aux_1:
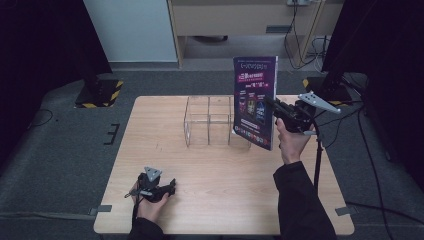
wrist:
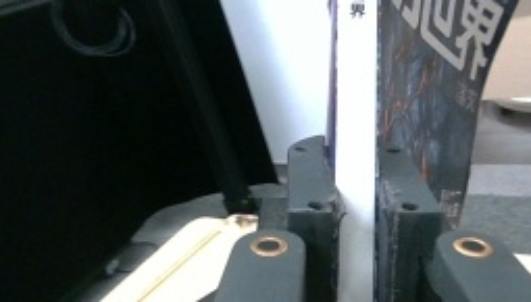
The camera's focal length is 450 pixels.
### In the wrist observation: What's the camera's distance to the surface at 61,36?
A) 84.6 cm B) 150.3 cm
B

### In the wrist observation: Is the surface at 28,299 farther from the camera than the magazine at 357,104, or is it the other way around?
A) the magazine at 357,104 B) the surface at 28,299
B

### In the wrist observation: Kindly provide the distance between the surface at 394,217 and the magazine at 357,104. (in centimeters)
2.3 cm.

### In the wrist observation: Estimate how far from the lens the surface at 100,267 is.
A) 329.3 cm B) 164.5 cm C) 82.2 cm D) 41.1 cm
B

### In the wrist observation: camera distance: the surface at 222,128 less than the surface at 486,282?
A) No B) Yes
A

